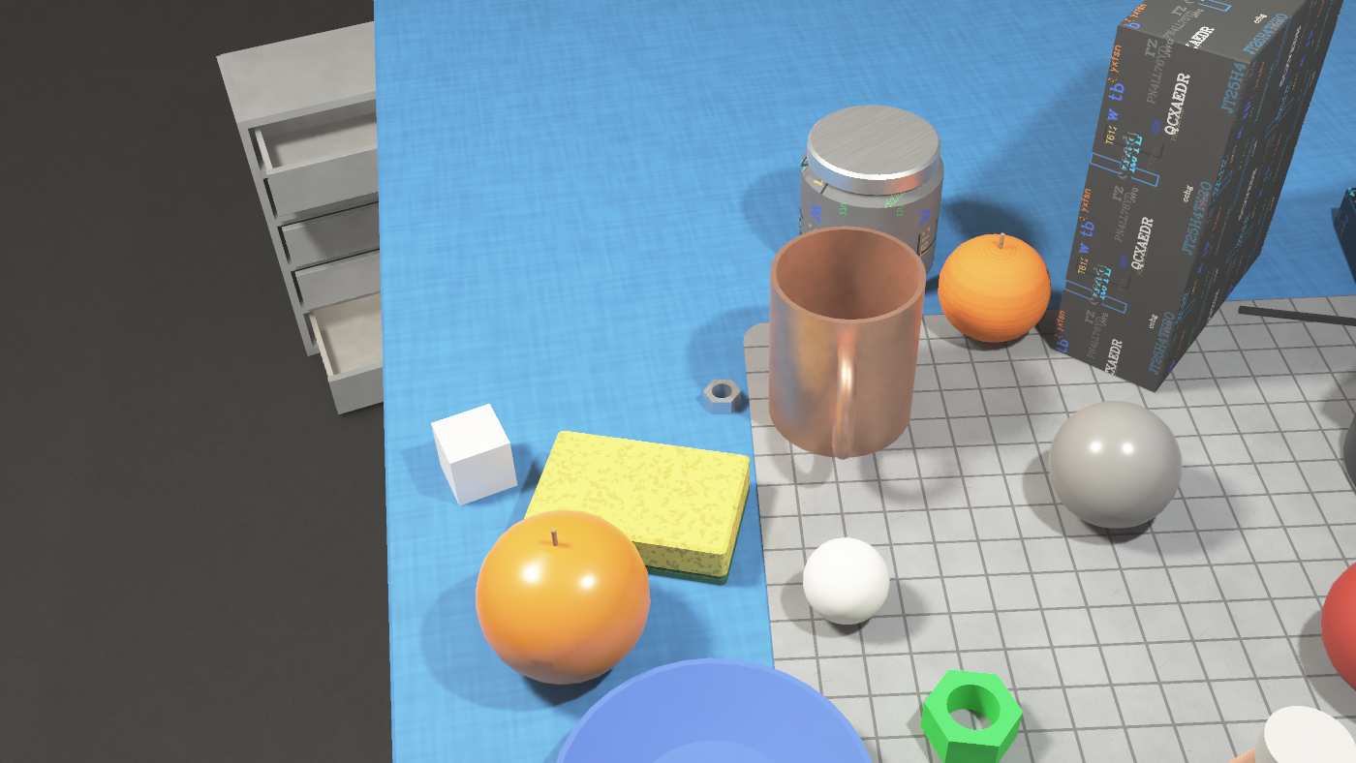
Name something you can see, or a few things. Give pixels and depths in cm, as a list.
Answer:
- sponge (653, 499): 70.5 cm
- nut (722, 390): 79.8 cm

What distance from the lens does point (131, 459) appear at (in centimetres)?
198.0

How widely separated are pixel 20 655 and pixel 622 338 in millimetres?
1262

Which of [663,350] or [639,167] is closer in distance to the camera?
[663,350]

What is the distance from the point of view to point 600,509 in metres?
0.701

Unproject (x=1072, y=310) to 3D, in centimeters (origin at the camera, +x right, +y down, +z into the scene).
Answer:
(23.3, -4.2, 79.0)

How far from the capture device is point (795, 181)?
959mm

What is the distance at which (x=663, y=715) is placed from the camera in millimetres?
625

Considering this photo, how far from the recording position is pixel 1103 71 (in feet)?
3.456

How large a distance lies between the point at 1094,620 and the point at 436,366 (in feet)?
1.352

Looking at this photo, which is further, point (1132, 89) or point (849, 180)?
point (849, 180)

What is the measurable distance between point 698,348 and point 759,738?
0.283 m

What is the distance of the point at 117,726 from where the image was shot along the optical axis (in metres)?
1.645

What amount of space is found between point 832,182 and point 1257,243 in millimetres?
280

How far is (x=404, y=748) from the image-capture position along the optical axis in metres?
0.634

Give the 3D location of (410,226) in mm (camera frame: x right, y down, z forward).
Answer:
(-187, -109, 937)

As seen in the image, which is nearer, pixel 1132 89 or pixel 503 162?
pixel 1132 89

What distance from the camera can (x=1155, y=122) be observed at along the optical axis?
2.252 feet
